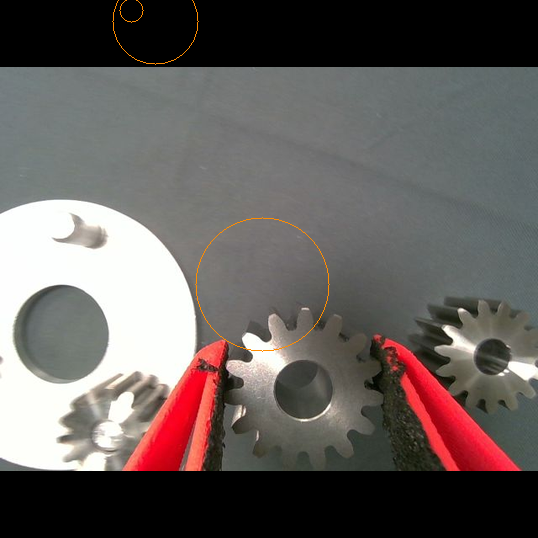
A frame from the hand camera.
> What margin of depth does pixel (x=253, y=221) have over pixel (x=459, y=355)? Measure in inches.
Roughly 1.3 inches.
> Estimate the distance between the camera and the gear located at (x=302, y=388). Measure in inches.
Roughly 3.5 inches.
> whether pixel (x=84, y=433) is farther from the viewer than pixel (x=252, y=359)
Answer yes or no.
Yes.
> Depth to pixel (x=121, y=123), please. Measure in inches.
Roughly 6.8 inches.
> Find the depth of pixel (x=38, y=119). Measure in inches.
Roughly 6.7 inches.
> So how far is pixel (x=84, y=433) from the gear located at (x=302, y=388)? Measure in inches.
Roughly 4.2 inches.
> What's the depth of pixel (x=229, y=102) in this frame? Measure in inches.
Roughly 6.9 inches.
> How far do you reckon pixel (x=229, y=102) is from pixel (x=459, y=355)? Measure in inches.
Roughly 6.6 inches.
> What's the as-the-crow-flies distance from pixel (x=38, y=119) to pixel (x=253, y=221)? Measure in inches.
Roughly 5.0 inches.
